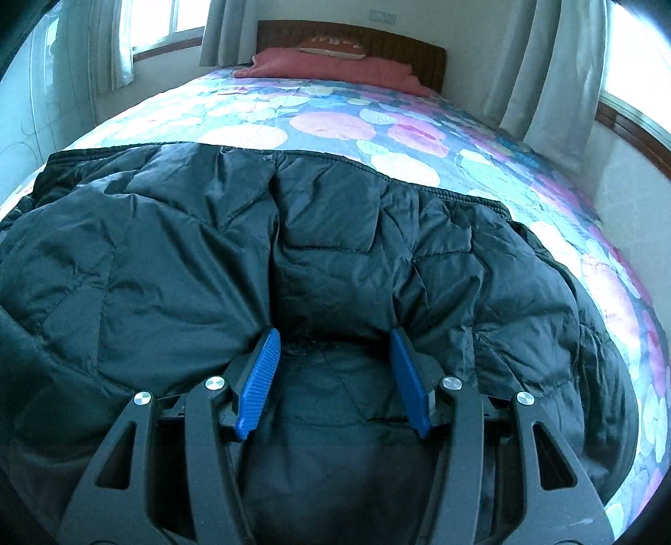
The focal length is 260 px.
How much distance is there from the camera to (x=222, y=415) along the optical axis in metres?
0.062

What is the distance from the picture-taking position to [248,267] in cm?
11.0

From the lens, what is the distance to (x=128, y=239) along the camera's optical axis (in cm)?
9.1

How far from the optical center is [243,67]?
1.085m

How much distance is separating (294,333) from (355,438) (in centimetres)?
5.7

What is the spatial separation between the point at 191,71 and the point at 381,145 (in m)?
1.820

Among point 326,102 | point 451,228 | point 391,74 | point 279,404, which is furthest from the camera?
point 391,74

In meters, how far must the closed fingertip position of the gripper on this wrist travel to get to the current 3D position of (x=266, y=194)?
0.087

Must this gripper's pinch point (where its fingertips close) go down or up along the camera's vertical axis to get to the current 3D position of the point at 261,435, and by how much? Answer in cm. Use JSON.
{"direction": "down", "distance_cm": 3.0}

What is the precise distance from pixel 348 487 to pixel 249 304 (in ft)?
0.288

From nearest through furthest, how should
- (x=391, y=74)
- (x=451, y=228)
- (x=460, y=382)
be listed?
(x=460, y=382) → (x=451, y=228) → (x=391, y=74)

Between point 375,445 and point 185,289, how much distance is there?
10.3 centimetres

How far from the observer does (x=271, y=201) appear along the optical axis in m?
0.130

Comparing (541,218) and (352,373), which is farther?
(541,218)

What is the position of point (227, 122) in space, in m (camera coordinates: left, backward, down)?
(0.194, -0.374, -0.266)

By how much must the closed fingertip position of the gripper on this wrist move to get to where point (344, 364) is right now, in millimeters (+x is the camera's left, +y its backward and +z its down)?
(-3, 14, 7)

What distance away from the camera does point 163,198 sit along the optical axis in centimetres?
10.8

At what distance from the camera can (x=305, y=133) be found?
0.357m

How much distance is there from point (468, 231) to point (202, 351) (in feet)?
0.530

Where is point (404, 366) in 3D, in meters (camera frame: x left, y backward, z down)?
(-0.025, -0.088, 0.035)

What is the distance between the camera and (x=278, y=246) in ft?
0.400

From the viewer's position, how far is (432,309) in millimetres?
120

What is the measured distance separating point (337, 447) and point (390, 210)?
122 millimetres

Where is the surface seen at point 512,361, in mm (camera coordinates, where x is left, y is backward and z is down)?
(-90, -104, 46)

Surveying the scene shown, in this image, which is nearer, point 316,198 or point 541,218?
point 316,198

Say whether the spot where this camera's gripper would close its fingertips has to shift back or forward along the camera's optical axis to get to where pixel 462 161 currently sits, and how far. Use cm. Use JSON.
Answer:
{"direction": "forward", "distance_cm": 25.7}

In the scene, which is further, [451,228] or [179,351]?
[451,228]
